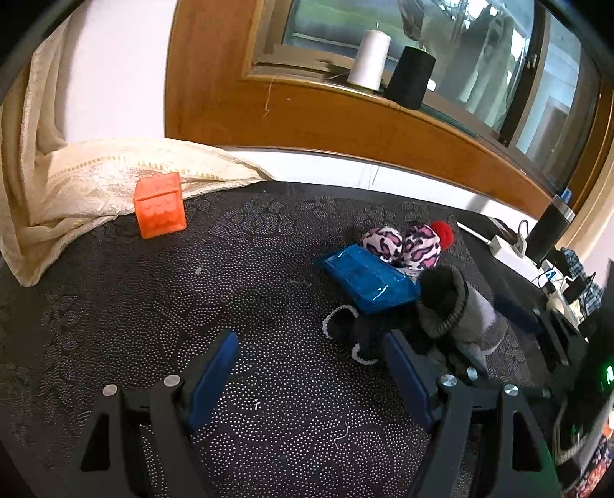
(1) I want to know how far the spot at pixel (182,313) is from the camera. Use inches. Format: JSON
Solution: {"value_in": 7}
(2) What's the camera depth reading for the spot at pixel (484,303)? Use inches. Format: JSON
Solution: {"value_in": 6}
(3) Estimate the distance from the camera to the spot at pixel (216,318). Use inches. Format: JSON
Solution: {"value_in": 7}
